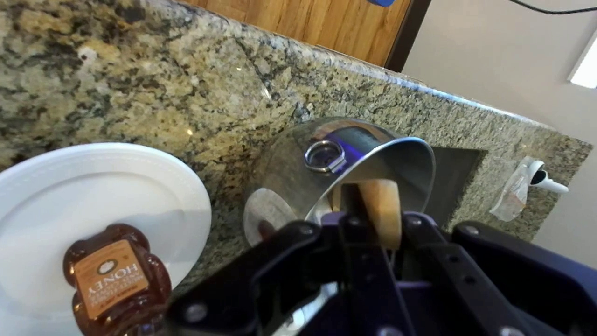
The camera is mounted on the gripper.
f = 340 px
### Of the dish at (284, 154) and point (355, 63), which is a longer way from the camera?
point (355, 63)

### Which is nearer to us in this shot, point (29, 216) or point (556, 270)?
point (556, 270)

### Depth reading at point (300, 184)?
28.0 centimeters

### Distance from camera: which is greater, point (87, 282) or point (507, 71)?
point (507, 71)

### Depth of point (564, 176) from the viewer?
138.3 centimeters

